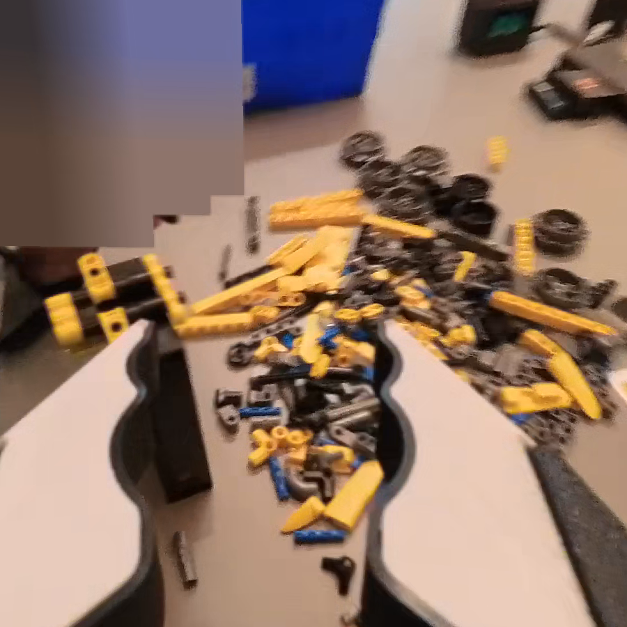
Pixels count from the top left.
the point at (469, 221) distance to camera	41 cm.
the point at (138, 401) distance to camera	10 cm.
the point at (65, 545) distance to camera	7 cm.
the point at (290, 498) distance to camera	27 cm.
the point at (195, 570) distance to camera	24 cm.
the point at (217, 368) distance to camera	33 cm.
